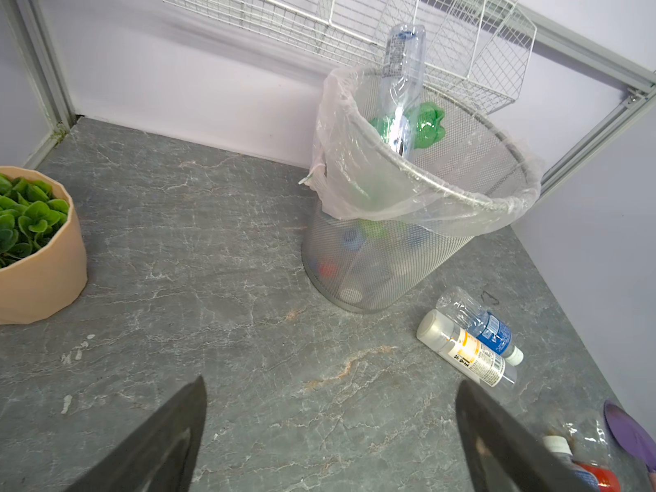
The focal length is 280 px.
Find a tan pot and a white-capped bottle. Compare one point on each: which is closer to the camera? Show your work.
Tan pot: pixel (17, 294), depth ~ 27.5 cm
White-capped bottle: pixel (440, 333), depth ~ 45.4 cm
Depths: 27.5 < 45.4
Answer: tan pot
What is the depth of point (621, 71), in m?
0.581
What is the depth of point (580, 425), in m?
0.455
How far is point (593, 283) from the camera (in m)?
0.704
